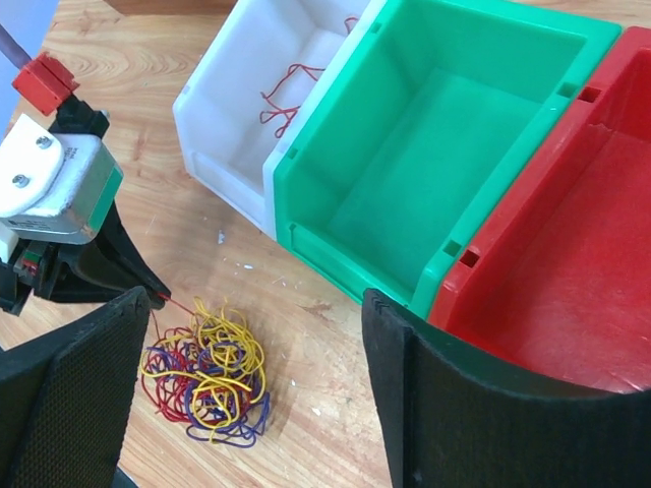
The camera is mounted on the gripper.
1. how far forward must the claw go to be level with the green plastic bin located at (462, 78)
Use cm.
~20.2 centimeters
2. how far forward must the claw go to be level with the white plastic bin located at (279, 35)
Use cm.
~28.2 centimeters
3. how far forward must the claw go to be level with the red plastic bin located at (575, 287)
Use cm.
~5.6 centimeters
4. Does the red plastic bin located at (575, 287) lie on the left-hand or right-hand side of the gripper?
Right
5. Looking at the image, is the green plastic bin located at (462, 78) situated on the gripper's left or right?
Right
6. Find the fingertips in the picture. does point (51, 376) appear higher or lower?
Lower
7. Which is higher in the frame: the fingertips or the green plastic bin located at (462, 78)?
The green plastic bin located at (462, 78)
